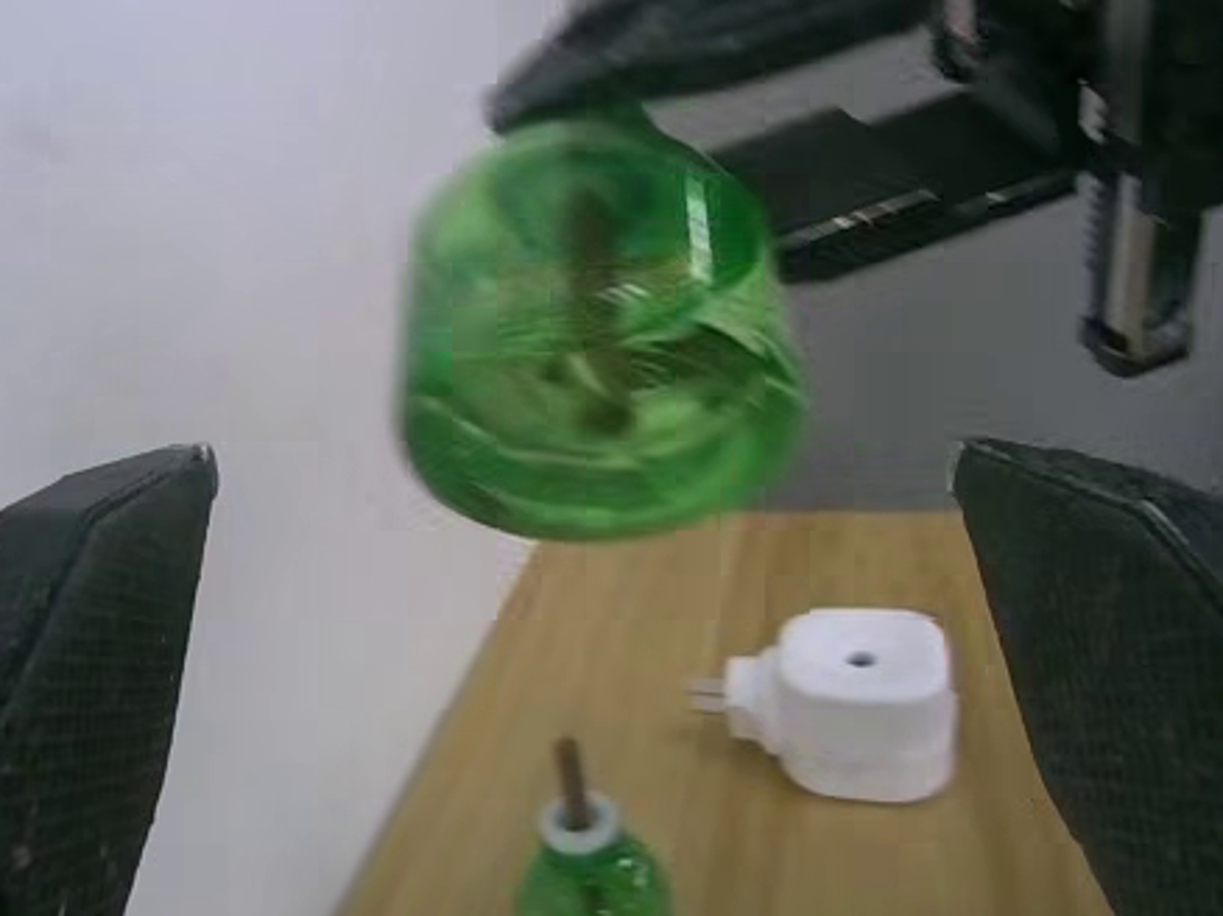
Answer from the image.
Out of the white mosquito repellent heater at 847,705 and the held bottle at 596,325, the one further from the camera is the white mosquito repellent heater.
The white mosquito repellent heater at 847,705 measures nine centimetres across.
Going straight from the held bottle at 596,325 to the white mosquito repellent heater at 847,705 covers twenty-eight centimetres.
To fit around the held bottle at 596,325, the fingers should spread four centimetres.
